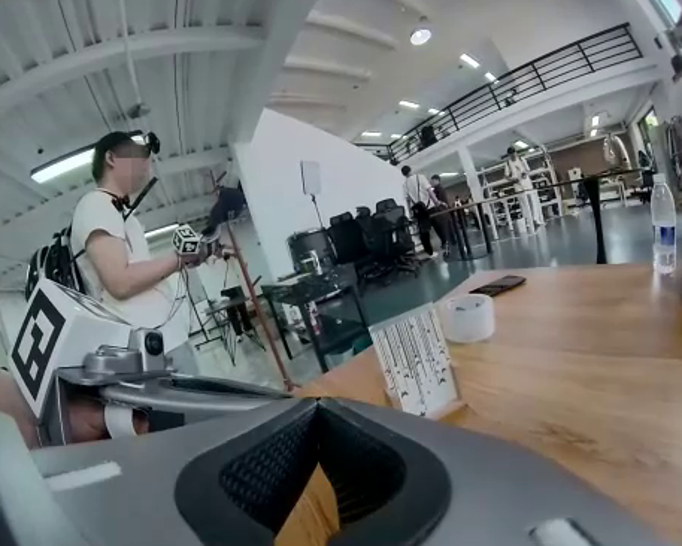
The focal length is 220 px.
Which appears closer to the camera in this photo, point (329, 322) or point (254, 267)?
point (329, 322)

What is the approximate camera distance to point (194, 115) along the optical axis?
1839 mm

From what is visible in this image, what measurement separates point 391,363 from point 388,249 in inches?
115.20

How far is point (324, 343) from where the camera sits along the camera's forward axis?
1.68m

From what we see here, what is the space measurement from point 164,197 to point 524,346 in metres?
4.61

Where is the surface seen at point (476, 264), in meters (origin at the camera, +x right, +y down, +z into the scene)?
(1.667, -0.110, 2.584)

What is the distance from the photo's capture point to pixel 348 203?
3.41 m

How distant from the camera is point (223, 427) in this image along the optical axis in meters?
0.07

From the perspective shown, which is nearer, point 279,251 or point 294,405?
point 294,405

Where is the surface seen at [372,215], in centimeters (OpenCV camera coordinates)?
(43.3, -78.7, 305.2)

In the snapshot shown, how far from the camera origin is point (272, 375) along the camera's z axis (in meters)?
2.09

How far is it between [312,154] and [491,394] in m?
3.63

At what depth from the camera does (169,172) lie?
7.603ft

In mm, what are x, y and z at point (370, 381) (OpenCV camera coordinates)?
(56, 193, 379)

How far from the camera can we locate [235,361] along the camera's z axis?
2602 mm

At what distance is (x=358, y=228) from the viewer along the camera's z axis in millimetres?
3029

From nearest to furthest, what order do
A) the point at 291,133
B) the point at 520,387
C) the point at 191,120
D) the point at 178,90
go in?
the point at 520,387, the point at 178,90, the point at 191,120, the point at 291,133

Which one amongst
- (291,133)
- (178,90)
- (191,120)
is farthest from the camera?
(291,133)

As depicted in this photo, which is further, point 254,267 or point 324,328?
point 254,267

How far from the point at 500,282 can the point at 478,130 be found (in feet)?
18.18

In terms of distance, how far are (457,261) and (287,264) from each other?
2.30m

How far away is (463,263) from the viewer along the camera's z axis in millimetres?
2860

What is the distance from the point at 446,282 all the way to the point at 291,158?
2.59 m
